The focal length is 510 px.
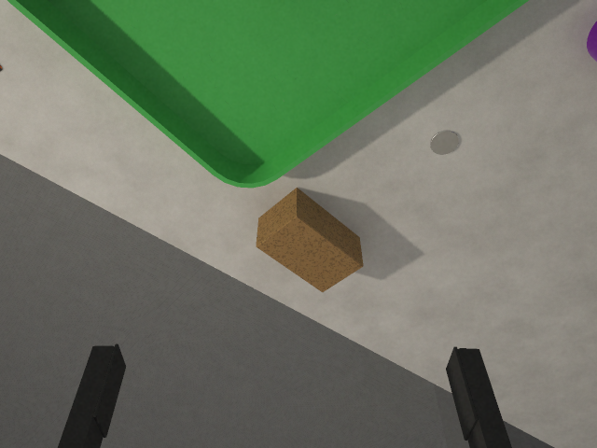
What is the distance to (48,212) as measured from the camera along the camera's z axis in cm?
144.0

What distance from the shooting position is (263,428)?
7.419 ft

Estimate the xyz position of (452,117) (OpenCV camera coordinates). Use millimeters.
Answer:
(135, -93, 449)

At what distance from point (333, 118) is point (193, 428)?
2.145 meters

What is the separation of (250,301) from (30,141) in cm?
127.2

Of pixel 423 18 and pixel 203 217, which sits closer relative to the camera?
pixel 423 18

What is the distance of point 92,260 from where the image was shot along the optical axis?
156.9cm

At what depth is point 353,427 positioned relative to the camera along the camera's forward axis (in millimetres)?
2243

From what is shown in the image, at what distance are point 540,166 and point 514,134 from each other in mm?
48

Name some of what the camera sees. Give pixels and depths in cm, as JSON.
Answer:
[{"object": "coin", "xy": [444, 142], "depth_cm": 46.3}, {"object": "box", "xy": [309, 241], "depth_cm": 48.6}]

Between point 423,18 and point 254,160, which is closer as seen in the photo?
point 423,18

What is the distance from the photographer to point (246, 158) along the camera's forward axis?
0.473 m

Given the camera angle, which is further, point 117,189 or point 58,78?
point 117,189

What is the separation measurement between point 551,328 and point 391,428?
1.785 meters

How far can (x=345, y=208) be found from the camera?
20.35 inches

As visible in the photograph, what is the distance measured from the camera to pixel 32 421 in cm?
223.6

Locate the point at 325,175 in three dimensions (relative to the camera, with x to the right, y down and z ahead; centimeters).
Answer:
(2.5, -4.7, 49.0)

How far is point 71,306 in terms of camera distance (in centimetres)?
171.5
